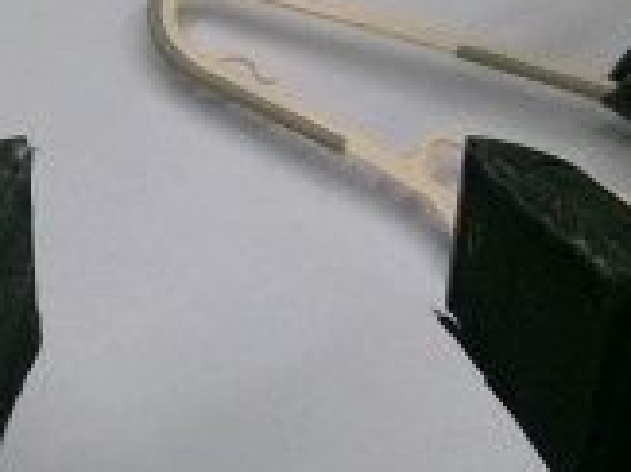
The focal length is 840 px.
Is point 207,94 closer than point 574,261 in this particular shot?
No

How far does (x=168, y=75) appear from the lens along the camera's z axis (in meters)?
0.360

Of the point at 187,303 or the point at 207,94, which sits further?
the point at 207,94

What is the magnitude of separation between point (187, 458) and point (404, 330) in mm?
87

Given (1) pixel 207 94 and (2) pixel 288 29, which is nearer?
(1) pixel 207 94

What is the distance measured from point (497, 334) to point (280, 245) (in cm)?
20.9

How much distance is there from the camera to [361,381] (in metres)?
0.276

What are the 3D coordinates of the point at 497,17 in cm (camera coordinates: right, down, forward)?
(8.8, -10.8, 42.7)

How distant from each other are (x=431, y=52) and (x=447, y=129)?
0.185 ft

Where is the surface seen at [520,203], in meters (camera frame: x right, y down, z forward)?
(0.022, -0.004, 0.094)

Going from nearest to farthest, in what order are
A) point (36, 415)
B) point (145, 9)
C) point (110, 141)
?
point (36, 415) < point (110, 141) < point (145, 9)

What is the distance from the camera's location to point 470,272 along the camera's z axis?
0.106m

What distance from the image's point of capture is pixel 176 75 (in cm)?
36.0

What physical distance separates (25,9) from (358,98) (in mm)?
160

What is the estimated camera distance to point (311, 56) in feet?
1.255

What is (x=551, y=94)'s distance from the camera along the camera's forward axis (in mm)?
392

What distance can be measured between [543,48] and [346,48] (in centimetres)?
9.6

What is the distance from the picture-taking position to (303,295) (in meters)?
0.294

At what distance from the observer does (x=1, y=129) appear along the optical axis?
12.62 inches

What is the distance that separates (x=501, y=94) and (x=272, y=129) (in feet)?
0.355

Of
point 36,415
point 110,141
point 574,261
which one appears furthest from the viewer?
point 110,141

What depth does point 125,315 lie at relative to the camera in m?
0.275

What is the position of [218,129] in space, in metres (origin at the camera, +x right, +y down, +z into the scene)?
(-0.040, -0.044, 0.341)
